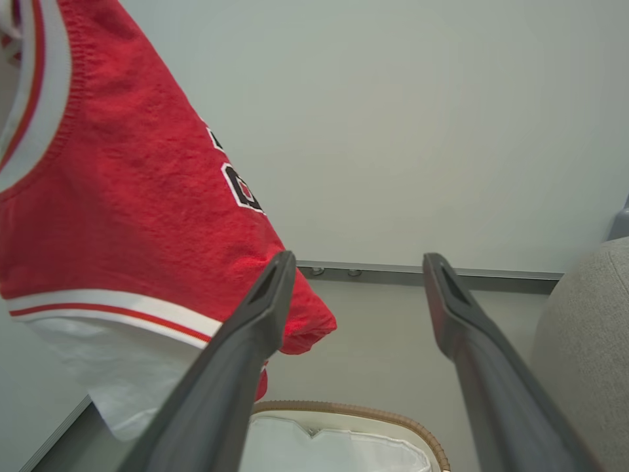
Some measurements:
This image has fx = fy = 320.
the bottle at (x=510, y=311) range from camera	Not visible
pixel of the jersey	(x=126, y=216)
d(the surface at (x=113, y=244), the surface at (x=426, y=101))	52.8cm
